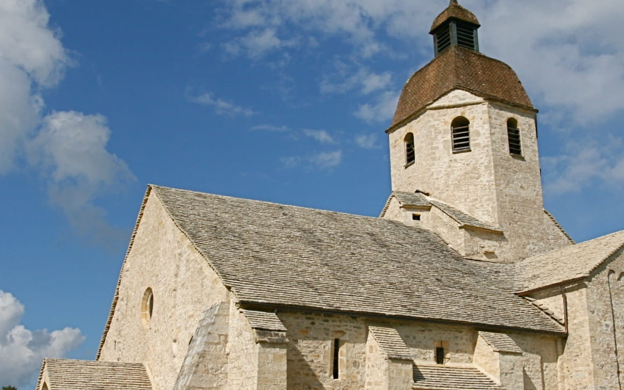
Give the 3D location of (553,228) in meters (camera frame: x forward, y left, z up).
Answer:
(26.09, -8.80, -1.21)

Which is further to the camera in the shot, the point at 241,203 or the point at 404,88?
the point at 404,88

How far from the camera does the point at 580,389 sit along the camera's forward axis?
19133 mm

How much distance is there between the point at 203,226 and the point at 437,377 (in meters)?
7.11

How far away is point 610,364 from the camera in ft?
63.5

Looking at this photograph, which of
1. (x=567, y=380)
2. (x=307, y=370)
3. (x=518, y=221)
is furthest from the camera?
(x=518, y=221)

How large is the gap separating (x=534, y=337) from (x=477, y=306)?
178 centimetres

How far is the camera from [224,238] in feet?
61.1

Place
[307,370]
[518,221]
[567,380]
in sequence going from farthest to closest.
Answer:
[518,221], [567,380], [307,370]

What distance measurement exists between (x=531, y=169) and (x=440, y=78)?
4752mm

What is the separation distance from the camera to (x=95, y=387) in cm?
1788

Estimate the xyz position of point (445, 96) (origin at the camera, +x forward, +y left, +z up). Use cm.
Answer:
(2616, -492, 364)

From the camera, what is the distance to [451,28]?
91.5ft

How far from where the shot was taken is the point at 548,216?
1031 inches

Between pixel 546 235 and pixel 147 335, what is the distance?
14616mm

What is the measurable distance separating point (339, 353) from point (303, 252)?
11.7ft

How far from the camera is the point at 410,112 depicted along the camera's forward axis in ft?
89.1

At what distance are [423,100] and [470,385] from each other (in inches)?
500

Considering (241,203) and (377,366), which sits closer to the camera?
(377,366)

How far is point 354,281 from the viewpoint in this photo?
1842 cm

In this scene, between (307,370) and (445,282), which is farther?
(445,282)

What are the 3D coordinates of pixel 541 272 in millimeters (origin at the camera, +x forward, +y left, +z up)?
(22178, -7126, -2392)

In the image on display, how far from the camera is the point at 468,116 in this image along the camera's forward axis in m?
25.9
